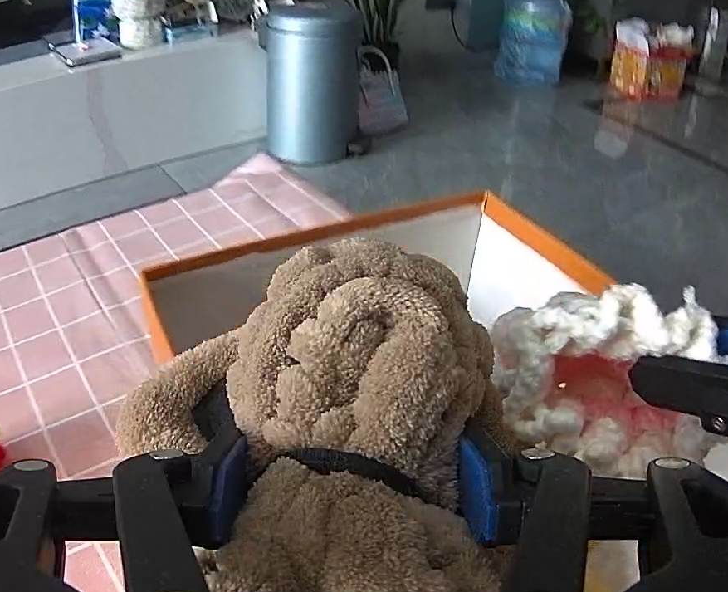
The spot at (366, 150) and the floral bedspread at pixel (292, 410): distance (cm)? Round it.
I can't tell, because I don't see any floral bedspread.

At which pixel can you see the brown plush dog, and how far away, in cm?
(354, 358), 13 cm

